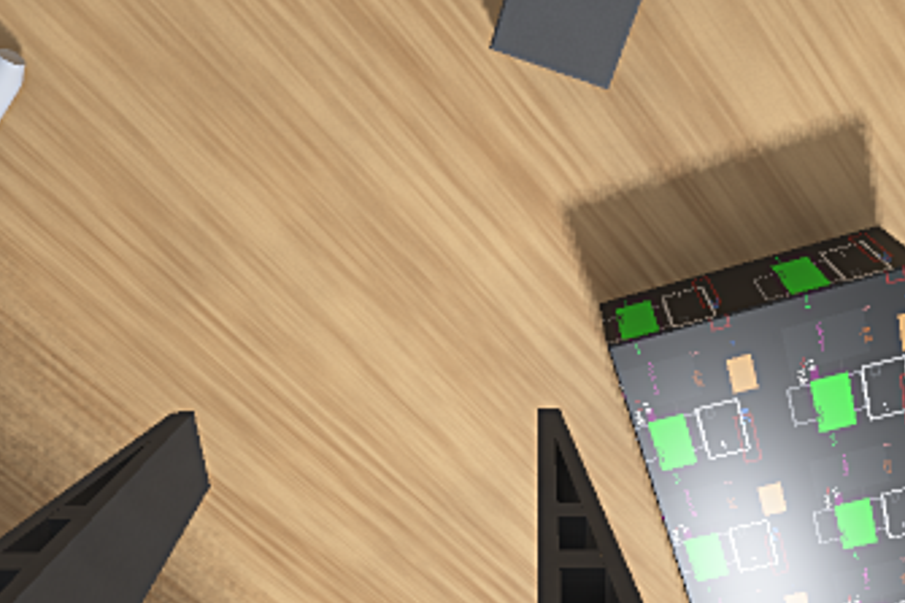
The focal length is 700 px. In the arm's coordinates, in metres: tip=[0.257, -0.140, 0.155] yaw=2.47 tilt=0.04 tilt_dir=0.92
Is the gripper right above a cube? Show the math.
Cube: at (571, 4)
Spot straight below the gripper: (455, 199)
Offset right in the image ≈ 0.035 m
Offset up in the image ≈ 0.061 m
Image right, in the arm's axes = (cos(yaw), sin(yaw)) = (cos(2.47), sin(2.47)) = (-0.783, 0.622)
Image up, in the arm's axes = (-sin(yaw), cos(yaw)) = (-0.622, -0.783)
Move = offset right · image right + offset up · image up = 0.035 · (-0.783, 0.622) + 0.061 · (-0.622, -0.783) = (-0.065, -0.026) m
Goal = tip + move = (0.257, -0.140) + (-0.065, -0.026) = (0.192, -0.166) m
Length of the move = √((-0.065)² + (-0.026)²) = 0.070 m
Lined up (within 0.02 m)? 0.070 ≥ 0.02, so no
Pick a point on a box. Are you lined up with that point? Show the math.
Box: at (806, 498)
Spot straight below the gripper: (455, 199)
Offset right in the image ≈ 0.114 m
Offset up in the image ≈ -0.096 m
Image right, in the arm's axes = (cos(yaw), sin(yaw)) = (cos(2.47), sin(2.47)) = (-0.783, 0.622)
Image up, in the arm's axes = (-sin(yaw), cos(yaw)) = (-0.622, -0.783)
Move = offset right · image right + offset up · image up = 0.114 · (-0.783, 0.622) + (-0.096) · (-0.622, -0.783) = (-0.030, 0.146) m
Goal = tip + move = (0.257, -0.140) + (-0.030, 0.146) = (0.227, 0.006) m
Length of the move = √((-0.030)² + 0.146²) = 0.149 m
Lined up (within 0.02 m)? 0.149 ≥ 0.02, so no
